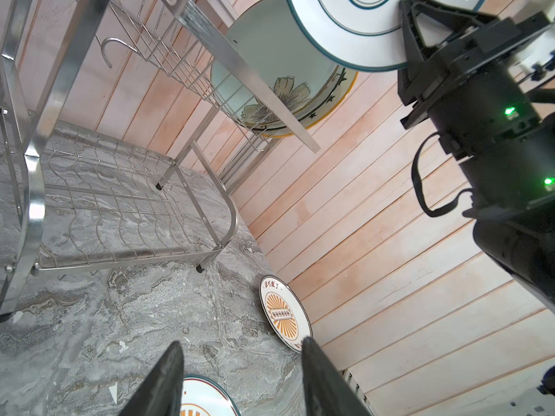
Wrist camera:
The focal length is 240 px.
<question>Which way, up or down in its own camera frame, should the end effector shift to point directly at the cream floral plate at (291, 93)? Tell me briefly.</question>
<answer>Nudge it up.</answer>
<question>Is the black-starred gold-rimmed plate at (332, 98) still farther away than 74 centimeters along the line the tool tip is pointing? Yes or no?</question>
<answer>no</answer>
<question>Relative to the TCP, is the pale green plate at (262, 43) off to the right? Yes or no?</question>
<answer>yes</answer>
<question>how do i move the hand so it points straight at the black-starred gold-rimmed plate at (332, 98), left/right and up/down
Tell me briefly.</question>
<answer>Move 12.4 centimeters right and 7.5 centimeters up to align with the black-starred gold-rimmed plate at (332, 98).</answer>
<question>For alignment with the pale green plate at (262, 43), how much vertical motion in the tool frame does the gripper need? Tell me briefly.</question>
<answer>Roughly 13.7 centimeters up.</answer>
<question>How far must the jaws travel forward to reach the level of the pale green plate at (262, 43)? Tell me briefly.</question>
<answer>31.3 centimeters forward.</answer>
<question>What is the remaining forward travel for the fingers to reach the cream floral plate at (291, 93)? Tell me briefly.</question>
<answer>That'd be 27.5 centimeters.</answer>
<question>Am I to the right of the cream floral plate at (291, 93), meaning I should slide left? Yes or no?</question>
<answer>no</answer>
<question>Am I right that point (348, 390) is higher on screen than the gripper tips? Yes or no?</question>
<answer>No.</answer>
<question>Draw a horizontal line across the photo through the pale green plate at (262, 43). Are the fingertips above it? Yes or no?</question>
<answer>No.</answer>
